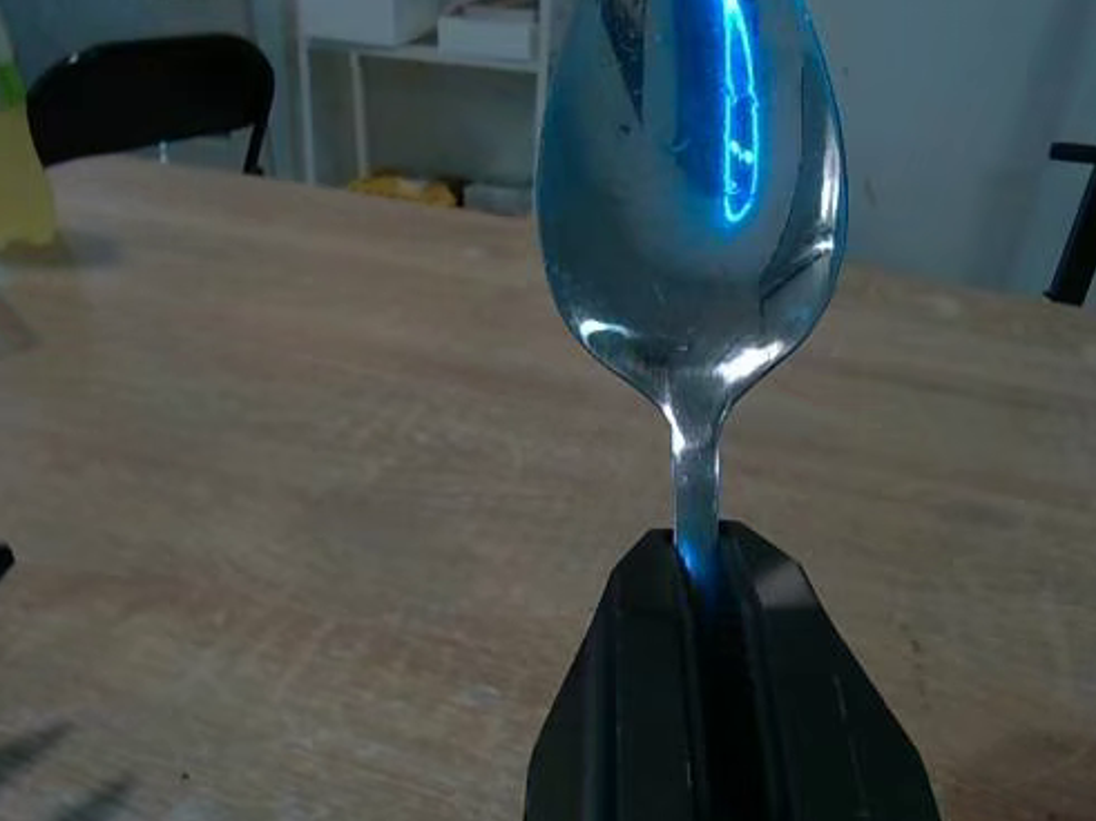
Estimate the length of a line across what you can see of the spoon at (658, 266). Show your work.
Real size ≈ 3.7 cm
Opposite edges: (548, 266), (838, 266)
Size in the image = 838 - 548 = 290 px
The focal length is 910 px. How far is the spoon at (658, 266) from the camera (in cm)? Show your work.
Distance = focal length × real size / size in the image = 910 × 3.7 / 290 = 11.6 cm
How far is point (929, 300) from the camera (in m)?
0.558
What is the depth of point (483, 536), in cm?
33.3
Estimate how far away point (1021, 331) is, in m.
0.522
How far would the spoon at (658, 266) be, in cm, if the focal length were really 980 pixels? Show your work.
Distance = focal length × real size / size in the image = 980 × 3.7 / 290 = 12.5 cm
